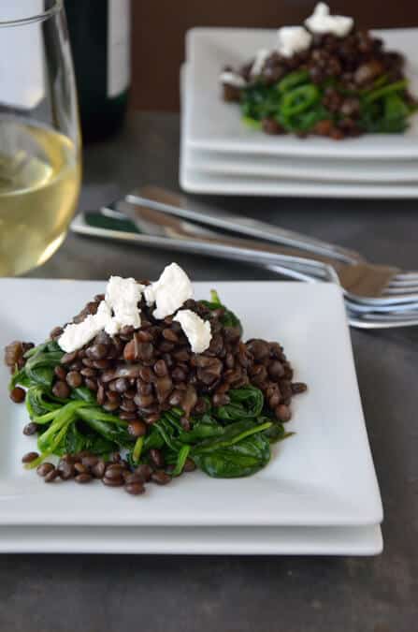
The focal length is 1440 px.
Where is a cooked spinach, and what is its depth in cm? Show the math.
Pixel: (108, 432)
Endpoints: (12, 387), (284, 437)
Apparent span = sqrt((284 - 12)^2 + (437 - 387)^2) = 277 px
Actual span: about 11.8 cm
Distance from the camera = focal length * actual span / apparent span = 1440 * 11.8 / 277 = 61.3 cm
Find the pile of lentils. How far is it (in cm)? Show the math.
Pixel: (156, 385)
Endpoints: (27, 424), (282, 354)
Apparent span = sqrt((282 - 27)^2 + (424 - 354)^2) = 264 px
Actual span: about 11.1 cm
Distance from the camera = focal length * actual span / apparent span = 1440 * 11.1 / 264 = 60.5 cm
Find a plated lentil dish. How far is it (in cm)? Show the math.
Pixel: (151, 389)
Endpoints: (10, 392), (305, 387)
Apparent span = sqrt((305 - 10)^2 + (392 - 387)^2) = 295 px
Actual span: about 12.5 cm
Distance from the camera = focal length * actual span / apparent span = 1440 * 12.5 / 295 = 61.0 cm
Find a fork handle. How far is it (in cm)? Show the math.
Pixel: (237, 224)
Endpoints: (129, 194), (361, 259)
Apparent span = sqrt((361 - 129)^2 + (259 - 194)^2) = 241 px
Actual span: about 14.1 cm
Distance from the camera = focal length * actual span / apparent span = 1440 * 14.1 / 241 = 84.2 cm
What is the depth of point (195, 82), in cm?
95.4
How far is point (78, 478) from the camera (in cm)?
58.6
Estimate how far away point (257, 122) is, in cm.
90.7
